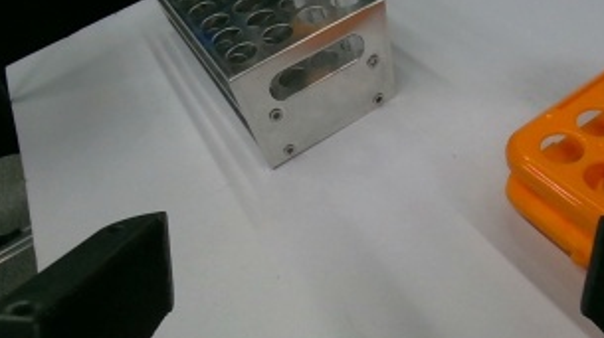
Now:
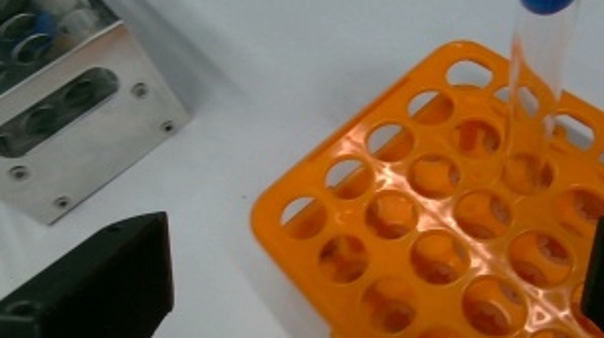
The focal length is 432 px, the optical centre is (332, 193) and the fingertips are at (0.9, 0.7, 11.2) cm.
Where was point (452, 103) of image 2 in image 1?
out of view
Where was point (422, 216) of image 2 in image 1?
out of view
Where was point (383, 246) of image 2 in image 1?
out of view
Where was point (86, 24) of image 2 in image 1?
[352, 1]
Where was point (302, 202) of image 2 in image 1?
[555, 138]
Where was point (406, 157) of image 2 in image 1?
out of view
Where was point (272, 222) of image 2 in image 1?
[532, 150]
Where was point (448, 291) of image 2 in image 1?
out of view
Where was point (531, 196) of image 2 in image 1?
out of view
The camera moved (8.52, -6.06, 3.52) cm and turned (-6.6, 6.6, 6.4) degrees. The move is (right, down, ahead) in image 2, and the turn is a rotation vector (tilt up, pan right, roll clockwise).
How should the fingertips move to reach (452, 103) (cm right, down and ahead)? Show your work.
In image 1: out of view, so can't triangulate
Depth by eye ≈ 17.2 cm
Right of the camera = (x − centre x) × depth / focal length = (452 − 332) × 17.2 / 432 = 4.8 cm
Down from the camera = (y − centre y) × depth / focal length = (103 − 193) × 17.2 / 432 = -3.6 cm
Offset = (right, down, depth) − fingertips = (4.8, -3.6, 17.2) − (0.9, 0.7, 11.2) = (3.9, -4.3, 6.0) cm
Between the fingers? no
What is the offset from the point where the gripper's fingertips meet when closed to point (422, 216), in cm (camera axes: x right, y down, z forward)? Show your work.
In image 1: out of view, so can't triangulate
Depth by eye ≈ 14.9 cm
Right of the camera = (x − centre x) × depth / focal length = (422 − 332) × 14.9 / 432 = 3.1 cm
Down from the camera = (y − centre y) × depth / focal length = (216 − 193) × 14.9 / 432 = 0.8 cm
Offset = (right, down, depth) − fingertips = (3.1, 0.8, 14.9) − (0.9, 0.7, 11.2) = (2.2, 0.1, 3.7) cm
Between the fingers? no
